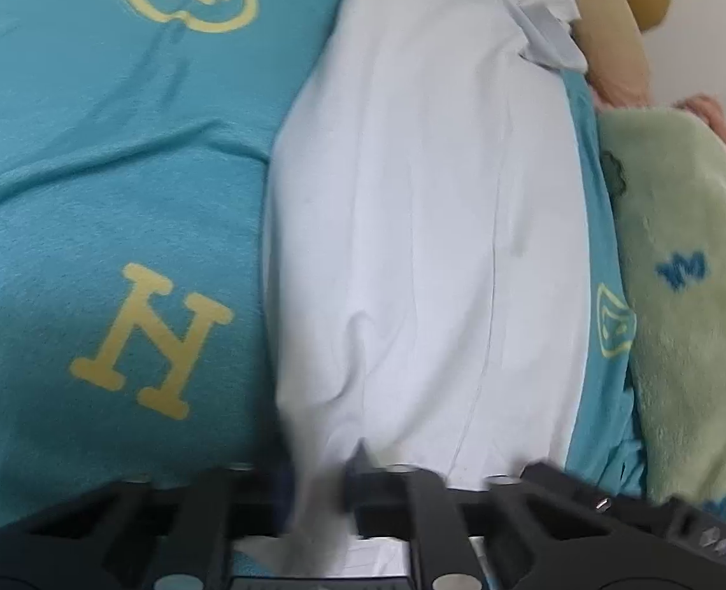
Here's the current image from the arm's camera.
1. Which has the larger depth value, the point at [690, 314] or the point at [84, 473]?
the point at [690, 314]
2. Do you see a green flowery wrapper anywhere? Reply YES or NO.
NO
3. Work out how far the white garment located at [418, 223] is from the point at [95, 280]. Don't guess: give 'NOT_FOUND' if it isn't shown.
around 14.7 centimeters
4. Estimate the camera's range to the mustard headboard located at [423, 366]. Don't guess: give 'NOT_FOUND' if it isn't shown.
NOT_FOUND
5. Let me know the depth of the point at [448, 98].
around 28.2 centimeters
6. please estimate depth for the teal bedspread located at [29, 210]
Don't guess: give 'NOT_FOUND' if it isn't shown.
around 12.8 centimeters
